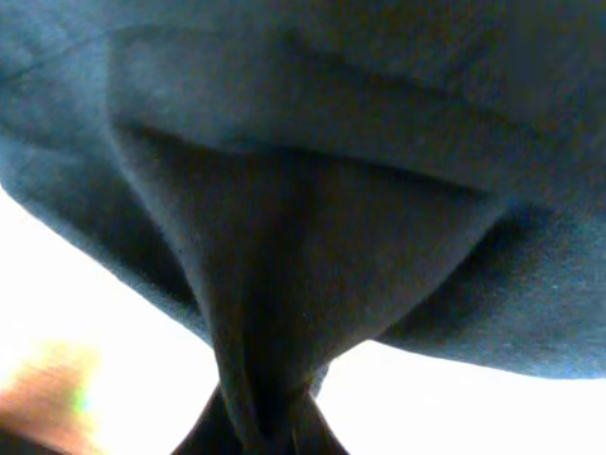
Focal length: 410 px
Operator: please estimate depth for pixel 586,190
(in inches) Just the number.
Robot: 4.3
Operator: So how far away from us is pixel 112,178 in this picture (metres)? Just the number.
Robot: 0.123
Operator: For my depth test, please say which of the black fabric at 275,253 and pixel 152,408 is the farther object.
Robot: pixel 152,408
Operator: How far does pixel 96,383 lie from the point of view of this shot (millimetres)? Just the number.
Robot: 172
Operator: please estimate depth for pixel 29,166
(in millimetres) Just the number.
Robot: 122
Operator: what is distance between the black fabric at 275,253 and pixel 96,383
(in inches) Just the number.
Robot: 4.7
